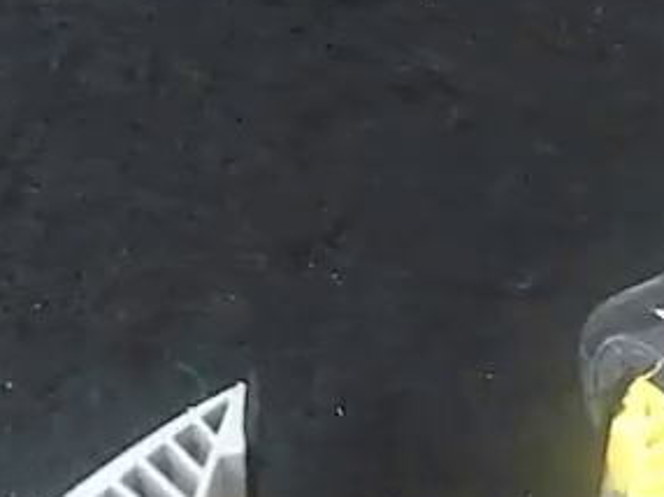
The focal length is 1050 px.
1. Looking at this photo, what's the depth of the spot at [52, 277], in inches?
7 in.
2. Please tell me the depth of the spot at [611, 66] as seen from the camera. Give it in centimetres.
21 cm.
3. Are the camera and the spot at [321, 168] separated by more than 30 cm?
No.
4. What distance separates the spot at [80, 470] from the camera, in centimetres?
16 cm.
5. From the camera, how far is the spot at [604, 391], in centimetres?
16 cm.
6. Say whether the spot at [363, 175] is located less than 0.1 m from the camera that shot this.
No.
